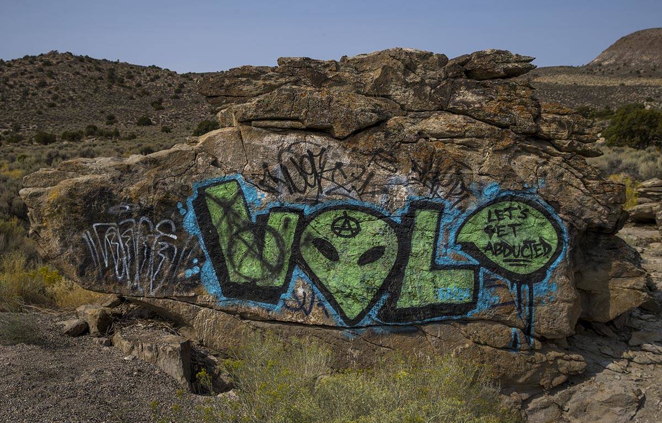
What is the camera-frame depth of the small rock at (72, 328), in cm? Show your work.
Edge pixels: (61, 327), (88, 327)
Real size parallel to the image plane ~ 27.9 cm
Apparent size = 88 - 61 = 27 px
Focal length ~ 500 px
Depth = focal length * real size / apparent size = 500 * 27.9 / 27 = 516.7 cm
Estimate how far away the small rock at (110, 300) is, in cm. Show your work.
Edge pixels: (96, 299), (122, 303)
Real size parallel to the image plane ~ 28.7 cm
Apparent size = sqrt((122 - 96)**2 + (303 - 299)**2) = 26 px
Depth = focal length * real size / apparent size = 500 * 28.7 / 26 = 551.9 cm
